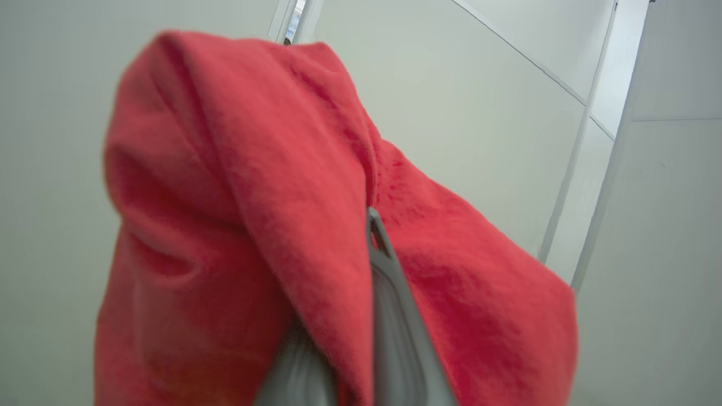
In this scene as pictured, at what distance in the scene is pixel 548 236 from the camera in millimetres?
1022

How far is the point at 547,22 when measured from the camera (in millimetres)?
824

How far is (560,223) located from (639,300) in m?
0.351

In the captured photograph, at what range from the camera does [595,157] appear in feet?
3.363

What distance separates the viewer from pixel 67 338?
45.6cm

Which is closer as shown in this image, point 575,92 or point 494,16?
point 494,16

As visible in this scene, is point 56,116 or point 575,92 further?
point 575,92

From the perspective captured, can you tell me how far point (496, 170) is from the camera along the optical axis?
84.0 cm

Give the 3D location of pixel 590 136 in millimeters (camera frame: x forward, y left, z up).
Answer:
(1017, -884, 249)

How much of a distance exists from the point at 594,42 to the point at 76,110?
1.472 m

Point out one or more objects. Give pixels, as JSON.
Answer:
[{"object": "plain red garment", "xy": [282, 197]}]

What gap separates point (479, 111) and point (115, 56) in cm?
80.9

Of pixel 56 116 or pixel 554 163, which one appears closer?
pixel 56 116

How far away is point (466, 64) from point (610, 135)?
73.2cm

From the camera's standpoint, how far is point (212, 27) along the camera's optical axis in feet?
1.563

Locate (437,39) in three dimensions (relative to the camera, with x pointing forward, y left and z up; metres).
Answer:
(0.669, -0.194, 0.400)

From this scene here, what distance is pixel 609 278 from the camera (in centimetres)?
83.1

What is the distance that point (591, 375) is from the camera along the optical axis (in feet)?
2.665
